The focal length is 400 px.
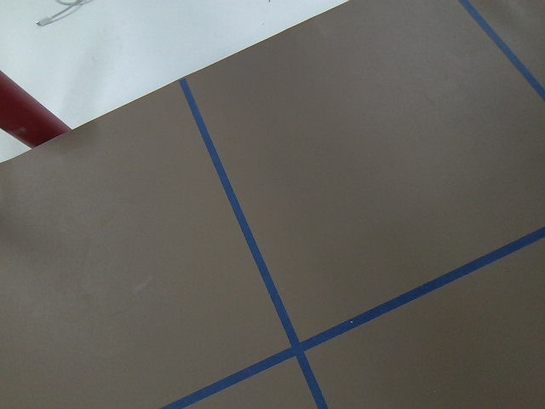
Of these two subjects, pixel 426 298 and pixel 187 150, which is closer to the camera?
pixel 426 298

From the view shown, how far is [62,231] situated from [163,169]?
0.508ft

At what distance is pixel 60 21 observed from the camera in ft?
2.414

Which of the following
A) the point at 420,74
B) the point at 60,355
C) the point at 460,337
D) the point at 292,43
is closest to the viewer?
the point at 460,337

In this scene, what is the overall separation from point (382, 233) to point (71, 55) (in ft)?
2.053

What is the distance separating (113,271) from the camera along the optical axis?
1.616 ft

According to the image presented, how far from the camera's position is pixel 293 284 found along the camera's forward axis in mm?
457

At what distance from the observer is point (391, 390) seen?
0.408 metres

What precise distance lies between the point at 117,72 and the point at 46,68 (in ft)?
0.465

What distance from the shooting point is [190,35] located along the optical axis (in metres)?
0.686

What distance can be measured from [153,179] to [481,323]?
1.392 ft

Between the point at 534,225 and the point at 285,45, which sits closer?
the point at 534,225

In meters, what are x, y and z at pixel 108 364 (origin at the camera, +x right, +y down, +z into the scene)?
(-0.190, 0.183, 0.458)

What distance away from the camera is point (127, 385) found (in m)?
0.447

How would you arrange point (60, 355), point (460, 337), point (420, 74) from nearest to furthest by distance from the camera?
point (460, 337) < point (60, 355) < point (420, 74)

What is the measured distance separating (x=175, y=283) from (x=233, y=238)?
0.288ft

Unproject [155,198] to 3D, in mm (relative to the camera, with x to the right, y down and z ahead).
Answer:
(-153, -11, 516)

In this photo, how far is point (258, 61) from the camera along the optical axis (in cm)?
56.1

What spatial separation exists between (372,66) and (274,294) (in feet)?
1.073

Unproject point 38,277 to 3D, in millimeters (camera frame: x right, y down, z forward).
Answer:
(-298, 91, 504)

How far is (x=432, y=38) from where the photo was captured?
533 mm

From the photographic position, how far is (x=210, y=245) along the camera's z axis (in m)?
0.485

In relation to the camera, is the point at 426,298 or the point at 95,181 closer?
the point at 426,298
